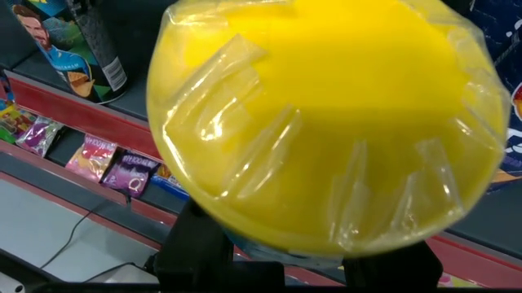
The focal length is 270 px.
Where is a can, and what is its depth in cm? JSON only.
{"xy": [62, 23], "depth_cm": 23.3}
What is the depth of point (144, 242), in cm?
103.0
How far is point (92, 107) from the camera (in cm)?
31.6
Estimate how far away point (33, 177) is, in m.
1.097
